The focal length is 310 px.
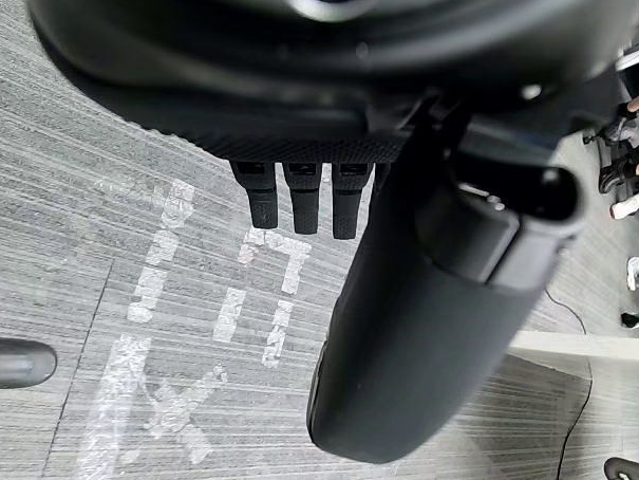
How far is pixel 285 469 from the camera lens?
0.69 m

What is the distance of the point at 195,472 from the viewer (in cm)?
58.8

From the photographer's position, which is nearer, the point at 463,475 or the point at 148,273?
the point at 148,273

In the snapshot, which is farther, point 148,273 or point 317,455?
point 317,455

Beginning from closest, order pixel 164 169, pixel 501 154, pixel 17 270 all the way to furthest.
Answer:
pixel 501 154 → pixel 17 270 → pixel 164 169

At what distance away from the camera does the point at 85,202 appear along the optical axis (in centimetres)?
51.8

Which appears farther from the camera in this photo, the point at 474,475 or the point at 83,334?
the point at 474,475

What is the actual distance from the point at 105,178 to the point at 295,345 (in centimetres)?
50.5

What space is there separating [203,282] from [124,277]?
13.8 centimetres

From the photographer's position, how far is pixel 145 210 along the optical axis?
0.57 metres

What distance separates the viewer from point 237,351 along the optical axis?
0.66 m

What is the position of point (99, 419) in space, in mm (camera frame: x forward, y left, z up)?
(519, 368, -301)

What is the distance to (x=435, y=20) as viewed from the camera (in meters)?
0.04

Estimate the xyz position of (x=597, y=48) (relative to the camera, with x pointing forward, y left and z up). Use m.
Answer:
(0.041, -0.037, 0.025)

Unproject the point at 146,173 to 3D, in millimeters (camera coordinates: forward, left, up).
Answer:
(574, 307, 117)

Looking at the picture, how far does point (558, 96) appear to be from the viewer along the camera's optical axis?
44mm

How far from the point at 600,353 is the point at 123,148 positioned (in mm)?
1203

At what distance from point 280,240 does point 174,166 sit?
0.884ft

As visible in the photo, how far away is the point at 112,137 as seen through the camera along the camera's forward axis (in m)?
0.55

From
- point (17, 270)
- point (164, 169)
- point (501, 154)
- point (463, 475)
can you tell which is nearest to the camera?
point (501, 154)

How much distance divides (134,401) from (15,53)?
58.8 centimetres

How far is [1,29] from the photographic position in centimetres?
47.9

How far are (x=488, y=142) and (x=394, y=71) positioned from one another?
0.02 metres
